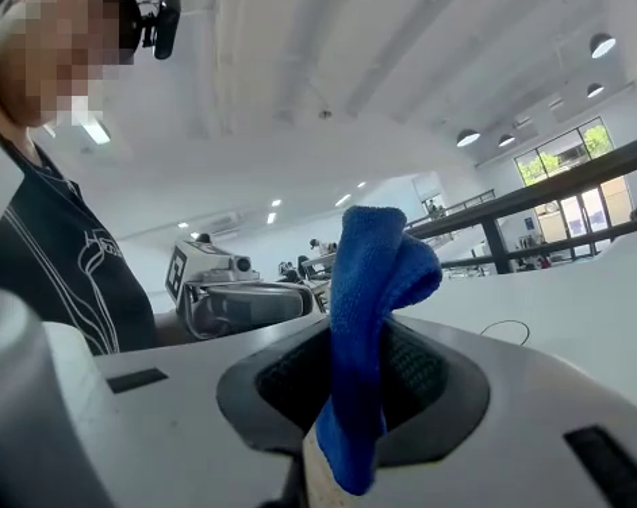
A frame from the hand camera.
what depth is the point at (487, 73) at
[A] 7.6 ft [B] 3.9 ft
[A]
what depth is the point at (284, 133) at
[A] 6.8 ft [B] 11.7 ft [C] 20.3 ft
[B]
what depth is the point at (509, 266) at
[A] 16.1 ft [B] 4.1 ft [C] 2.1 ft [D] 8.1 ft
[C]
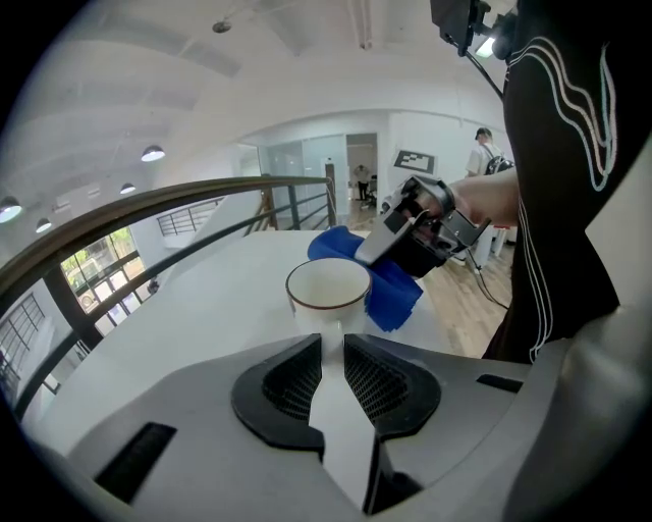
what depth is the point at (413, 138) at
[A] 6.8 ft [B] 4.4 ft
[A]
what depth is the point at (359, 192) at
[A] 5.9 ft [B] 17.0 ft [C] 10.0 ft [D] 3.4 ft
[B]
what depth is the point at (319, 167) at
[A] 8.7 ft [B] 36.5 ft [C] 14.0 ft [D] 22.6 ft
[C]
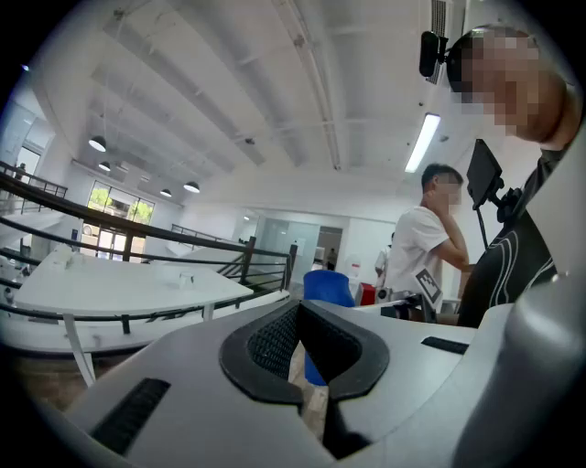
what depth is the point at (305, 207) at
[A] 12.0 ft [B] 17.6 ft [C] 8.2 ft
[A]
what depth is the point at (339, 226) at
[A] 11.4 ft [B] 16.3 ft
[B]
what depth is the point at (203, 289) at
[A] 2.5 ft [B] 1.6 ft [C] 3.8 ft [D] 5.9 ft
[A]
